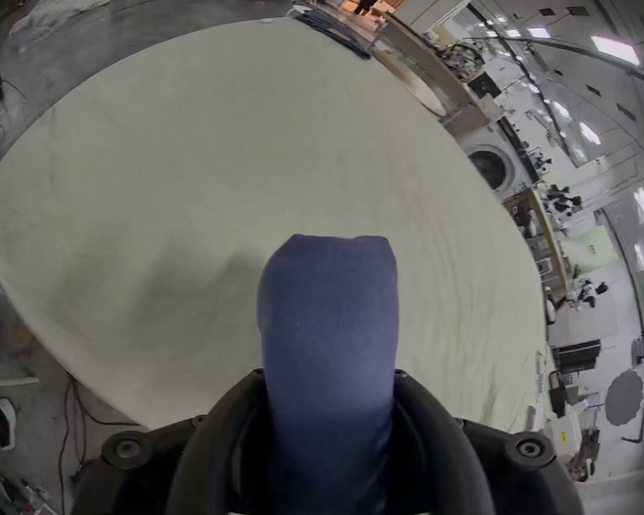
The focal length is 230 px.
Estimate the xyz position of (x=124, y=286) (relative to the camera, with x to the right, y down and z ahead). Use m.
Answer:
(-0.174, 0.026, 0.155)

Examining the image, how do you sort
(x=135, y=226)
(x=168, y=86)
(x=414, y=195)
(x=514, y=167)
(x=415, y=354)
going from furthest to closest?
(x=514, y=167), (x=414, y=195), (x=415, y=354), (x=168, y=86), (x=135, y=226)

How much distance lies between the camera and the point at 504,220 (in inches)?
34.64

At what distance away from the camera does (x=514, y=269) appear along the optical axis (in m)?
0.761

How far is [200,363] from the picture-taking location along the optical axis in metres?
0.175

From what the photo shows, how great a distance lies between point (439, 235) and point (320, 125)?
0.322 m

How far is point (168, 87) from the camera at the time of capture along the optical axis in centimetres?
21.6

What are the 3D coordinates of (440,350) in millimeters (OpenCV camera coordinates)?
(214, 168, 361)

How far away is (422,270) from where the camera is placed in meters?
0.383

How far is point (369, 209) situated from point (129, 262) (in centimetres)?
32.0

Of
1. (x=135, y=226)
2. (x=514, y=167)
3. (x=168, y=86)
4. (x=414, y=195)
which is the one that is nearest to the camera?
(x=135, y=226)

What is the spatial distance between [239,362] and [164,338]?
0.239 feet

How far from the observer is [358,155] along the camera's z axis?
37.5 cm

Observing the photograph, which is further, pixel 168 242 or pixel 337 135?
pixel 337 135

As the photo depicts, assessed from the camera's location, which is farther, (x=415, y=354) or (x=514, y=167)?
(x=514, y=167)

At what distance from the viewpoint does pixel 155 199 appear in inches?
7.34

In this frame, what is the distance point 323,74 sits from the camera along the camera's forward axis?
414 millimetres

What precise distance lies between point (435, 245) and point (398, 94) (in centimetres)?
57.1

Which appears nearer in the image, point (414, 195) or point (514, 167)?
point (414, 195)

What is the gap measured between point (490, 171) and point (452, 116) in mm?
495

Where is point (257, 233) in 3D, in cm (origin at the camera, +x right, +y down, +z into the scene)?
(-6.9, -2.5, 24.0)

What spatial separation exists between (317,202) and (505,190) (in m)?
1.776

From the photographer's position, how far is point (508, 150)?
3.573 ft
